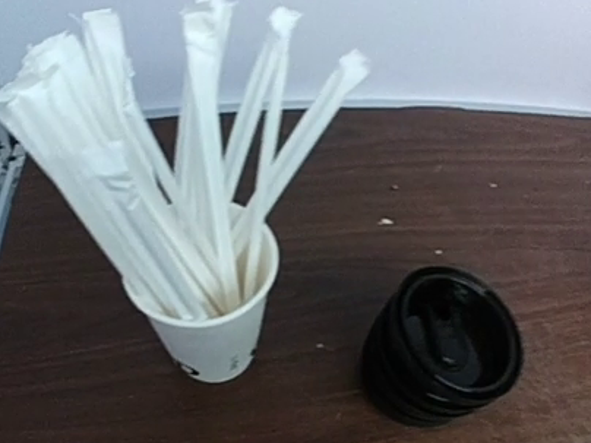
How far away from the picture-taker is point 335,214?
1.471 ft

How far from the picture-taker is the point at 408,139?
529mm

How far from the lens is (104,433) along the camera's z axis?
0.305 meters

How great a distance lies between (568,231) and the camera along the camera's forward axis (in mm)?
458

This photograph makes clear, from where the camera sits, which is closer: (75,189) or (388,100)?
(75,189)

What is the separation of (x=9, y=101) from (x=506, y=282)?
1.310 feet

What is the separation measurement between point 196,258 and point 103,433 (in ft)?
0.498

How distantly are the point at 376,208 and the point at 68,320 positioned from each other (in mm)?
290

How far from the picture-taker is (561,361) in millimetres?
358

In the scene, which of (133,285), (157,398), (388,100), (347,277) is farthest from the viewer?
(388,100)

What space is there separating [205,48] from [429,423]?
0.262 metres

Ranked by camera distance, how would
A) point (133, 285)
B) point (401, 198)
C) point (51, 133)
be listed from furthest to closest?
1. point (401, 198)
2. point (133, 285)
3. point (51, 133)

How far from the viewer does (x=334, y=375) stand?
34.5 centimetres

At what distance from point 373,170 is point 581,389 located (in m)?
0.288

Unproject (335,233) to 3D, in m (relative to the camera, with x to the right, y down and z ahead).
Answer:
(0.036, 0.010, 0.434)

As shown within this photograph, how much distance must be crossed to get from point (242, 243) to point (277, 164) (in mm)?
58

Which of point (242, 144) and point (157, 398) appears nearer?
point (242, 144)

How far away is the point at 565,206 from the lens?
0.483m

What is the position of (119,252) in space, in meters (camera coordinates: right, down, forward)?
(-0.077, 0.012, 0.207)

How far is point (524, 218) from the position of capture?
0.464 m

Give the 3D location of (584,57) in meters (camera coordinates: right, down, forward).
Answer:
(0.387, -0.236, 0.571)

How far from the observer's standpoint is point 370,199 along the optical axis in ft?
1.521

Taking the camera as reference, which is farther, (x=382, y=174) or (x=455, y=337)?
(x=382, y=174)
